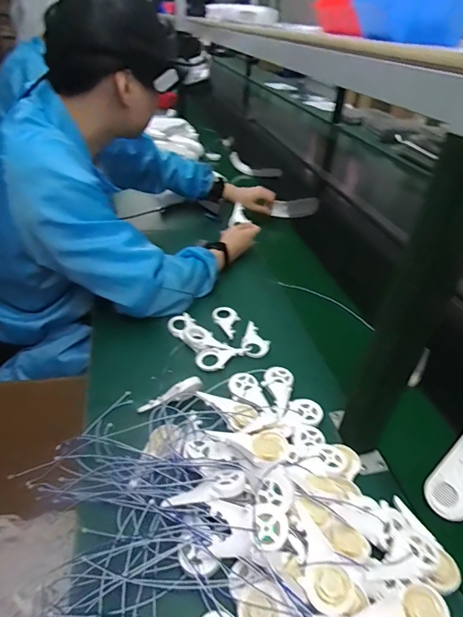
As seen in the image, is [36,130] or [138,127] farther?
[138,127]

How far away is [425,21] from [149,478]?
68.8 centimetres

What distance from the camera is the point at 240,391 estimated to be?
596mm

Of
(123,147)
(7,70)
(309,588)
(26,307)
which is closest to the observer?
(309,588)

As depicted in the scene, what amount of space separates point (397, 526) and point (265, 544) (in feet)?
0.50

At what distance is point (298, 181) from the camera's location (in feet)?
7.83

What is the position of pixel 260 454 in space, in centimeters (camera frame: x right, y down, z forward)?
(3.4, 16.9, 45.7)

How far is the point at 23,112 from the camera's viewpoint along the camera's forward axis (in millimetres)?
618

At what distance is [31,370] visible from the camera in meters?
0.83

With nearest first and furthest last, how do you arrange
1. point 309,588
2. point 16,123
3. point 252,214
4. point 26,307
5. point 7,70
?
point 309,588 < point 16,123 < point 26,307 < point 252,214 < point 7,70

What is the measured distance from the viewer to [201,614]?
0.37m

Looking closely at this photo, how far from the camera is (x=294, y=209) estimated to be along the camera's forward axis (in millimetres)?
1161

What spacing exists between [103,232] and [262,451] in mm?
419

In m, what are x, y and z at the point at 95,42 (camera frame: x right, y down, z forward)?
(-0.214, -0.420, 0.622)

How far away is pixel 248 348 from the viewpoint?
685 mm

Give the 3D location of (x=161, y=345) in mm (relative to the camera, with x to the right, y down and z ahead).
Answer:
(-123, 64, 690)

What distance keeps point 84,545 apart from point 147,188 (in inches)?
34.29

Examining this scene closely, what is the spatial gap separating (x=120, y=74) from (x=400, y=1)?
1.405 feet

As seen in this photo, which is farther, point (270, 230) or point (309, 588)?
point (270, 230)

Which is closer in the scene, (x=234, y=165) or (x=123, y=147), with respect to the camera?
(x=123, y=147)

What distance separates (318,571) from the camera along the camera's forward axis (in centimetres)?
37.5

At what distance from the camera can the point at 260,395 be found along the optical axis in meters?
0.60

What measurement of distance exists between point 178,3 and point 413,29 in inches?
69.72
